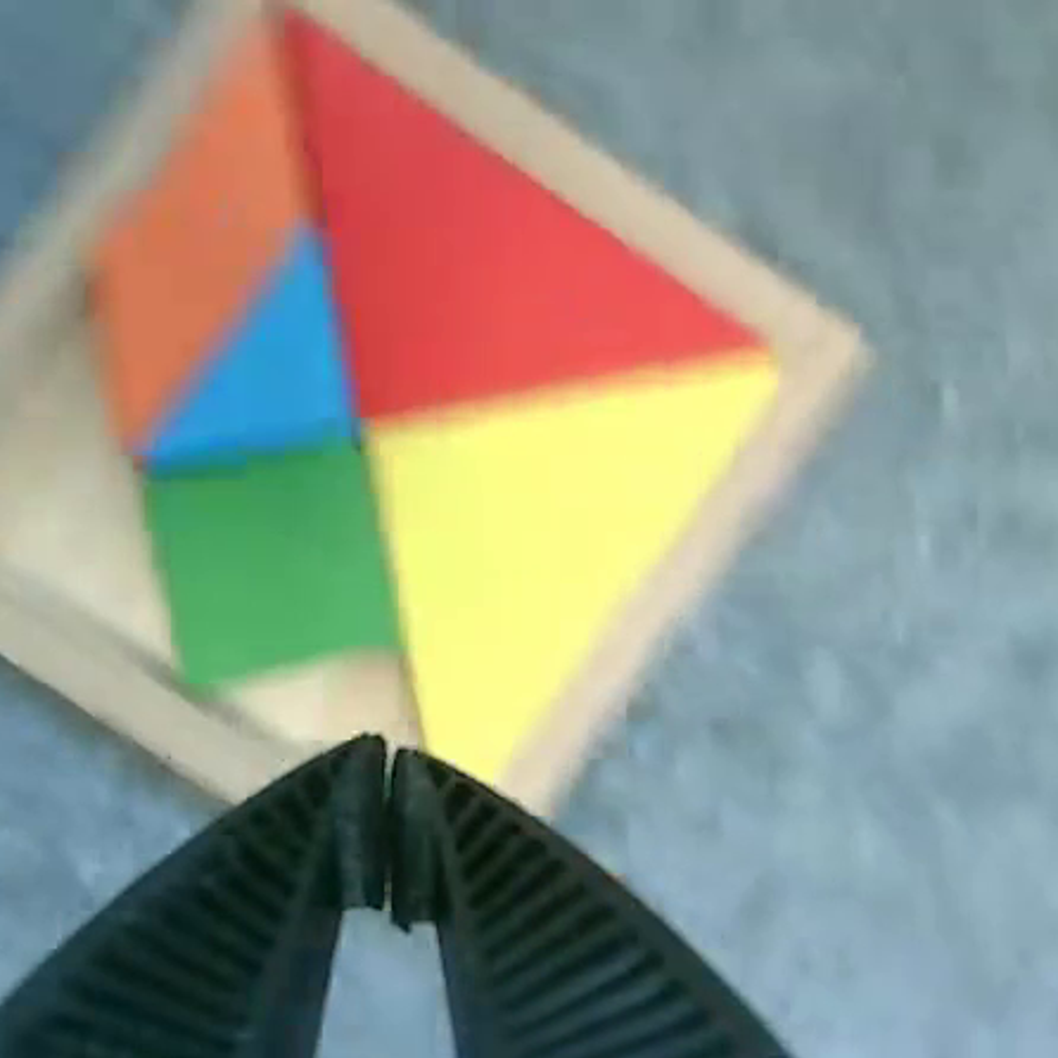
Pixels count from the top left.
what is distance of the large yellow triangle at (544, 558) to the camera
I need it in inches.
7in.
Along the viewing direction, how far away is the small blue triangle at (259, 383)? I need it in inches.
7in.
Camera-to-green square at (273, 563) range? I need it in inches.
7in.
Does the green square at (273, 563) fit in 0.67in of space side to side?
No.
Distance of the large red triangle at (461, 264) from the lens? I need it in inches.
7in.
